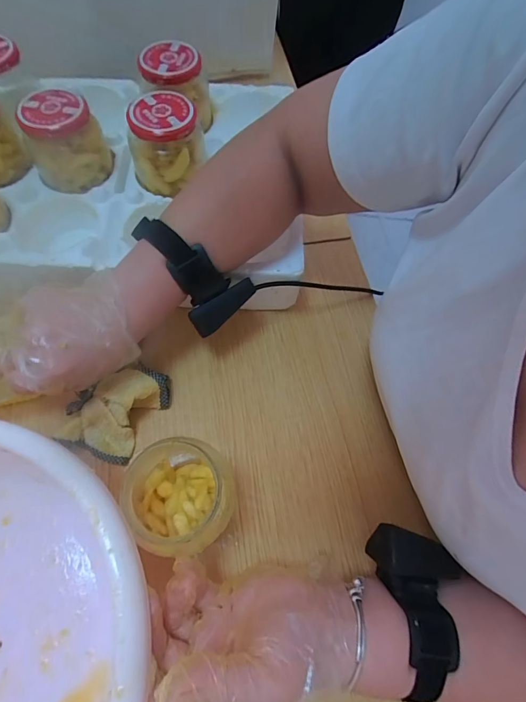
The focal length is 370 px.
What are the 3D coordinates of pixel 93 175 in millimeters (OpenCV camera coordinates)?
(-197, -202, 424)

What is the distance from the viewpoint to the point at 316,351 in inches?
16.80

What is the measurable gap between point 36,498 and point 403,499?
0.352m

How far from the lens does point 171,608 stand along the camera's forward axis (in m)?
0.242

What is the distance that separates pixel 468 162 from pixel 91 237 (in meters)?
0.348

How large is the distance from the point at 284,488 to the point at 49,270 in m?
0.325

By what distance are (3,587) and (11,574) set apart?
1.0 centimetres

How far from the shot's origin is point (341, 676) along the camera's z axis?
0.234m

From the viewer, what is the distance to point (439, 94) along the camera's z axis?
22.7cm

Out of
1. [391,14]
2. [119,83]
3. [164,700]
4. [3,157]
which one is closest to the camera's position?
[164,700]

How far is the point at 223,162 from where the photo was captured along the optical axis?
325mm

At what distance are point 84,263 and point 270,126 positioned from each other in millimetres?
220

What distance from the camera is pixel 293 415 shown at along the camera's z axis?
0.398 metres

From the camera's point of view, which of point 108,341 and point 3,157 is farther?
point 3,157

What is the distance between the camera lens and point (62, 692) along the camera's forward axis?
0.282 metres

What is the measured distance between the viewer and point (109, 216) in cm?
40.7

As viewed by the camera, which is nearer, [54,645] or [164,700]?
[164,700]

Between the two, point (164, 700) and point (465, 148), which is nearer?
point (164, 700)

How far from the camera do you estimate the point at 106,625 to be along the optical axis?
301mm

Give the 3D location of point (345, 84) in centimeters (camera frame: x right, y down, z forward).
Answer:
(5.8, -18.9, 26.8)

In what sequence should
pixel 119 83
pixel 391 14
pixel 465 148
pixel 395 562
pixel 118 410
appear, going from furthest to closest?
pixel 391 14 > pixel 119 83 > pixel 118 410 > pixel 395 562 > pixel 465 148

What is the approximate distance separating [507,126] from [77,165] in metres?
0.403

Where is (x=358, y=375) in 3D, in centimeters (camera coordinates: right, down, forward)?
(10.7, 2.8, 41.8)
